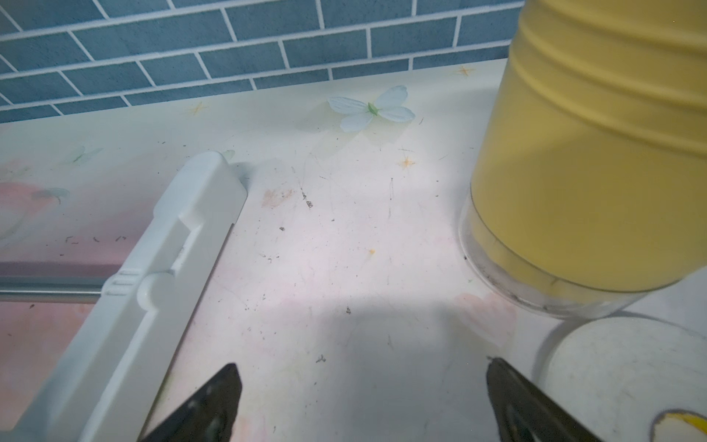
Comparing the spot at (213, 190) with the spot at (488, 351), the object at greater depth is the spot at (213, 190).
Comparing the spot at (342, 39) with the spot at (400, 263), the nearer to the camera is the spot at (400, 263).
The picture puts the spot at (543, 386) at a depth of 13 centimetres.
